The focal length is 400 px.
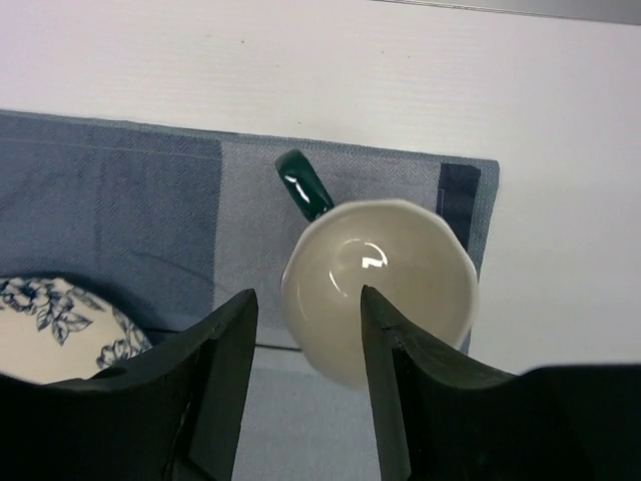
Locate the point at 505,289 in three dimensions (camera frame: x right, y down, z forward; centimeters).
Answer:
(13.1, 3.3, 28.2)

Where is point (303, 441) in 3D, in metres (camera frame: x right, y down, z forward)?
(-0.013, 0.142, 0.283)

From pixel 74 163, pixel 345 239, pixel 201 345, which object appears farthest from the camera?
pixel 74 163

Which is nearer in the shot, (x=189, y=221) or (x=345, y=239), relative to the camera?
(x=345, y=239)

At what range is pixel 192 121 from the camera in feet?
0.907

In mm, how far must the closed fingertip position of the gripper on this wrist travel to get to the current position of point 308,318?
33

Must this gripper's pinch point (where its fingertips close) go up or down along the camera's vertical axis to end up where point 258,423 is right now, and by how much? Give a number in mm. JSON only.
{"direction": "down", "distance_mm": 110}

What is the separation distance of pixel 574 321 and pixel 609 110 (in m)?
0.152

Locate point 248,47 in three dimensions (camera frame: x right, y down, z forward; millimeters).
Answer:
(-51, -137, 275)

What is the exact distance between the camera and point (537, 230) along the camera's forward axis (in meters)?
0.280

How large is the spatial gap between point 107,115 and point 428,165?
0.746 feet

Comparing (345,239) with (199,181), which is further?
(199,181)

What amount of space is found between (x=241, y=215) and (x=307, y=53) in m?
0.122

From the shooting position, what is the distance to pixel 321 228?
0.171m

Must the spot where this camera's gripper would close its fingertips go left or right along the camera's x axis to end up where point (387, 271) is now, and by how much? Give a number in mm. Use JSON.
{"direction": "right", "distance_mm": 34}

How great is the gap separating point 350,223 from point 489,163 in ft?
0.504

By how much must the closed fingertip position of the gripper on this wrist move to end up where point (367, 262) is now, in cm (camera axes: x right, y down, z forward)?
(2.5, -1.1, 2.8)

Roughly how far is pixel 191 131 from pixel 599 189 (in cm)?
29.1

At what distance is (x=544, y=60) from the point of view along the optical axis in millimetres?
276

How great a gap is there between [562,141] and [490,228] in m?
0.080

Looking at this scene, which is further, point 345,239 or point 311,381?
point 311,381

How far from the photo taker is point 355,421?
0.282m

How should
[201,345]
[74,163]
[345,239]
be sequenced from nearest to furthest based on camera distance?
1. [201,345]
2. [345,239]
3. [74,163]

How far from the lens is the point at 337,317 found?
0.181m

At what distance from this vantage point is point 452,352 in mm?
87

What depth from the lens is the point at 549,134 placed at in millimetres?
278

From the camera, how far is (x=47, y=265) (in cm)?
27.6
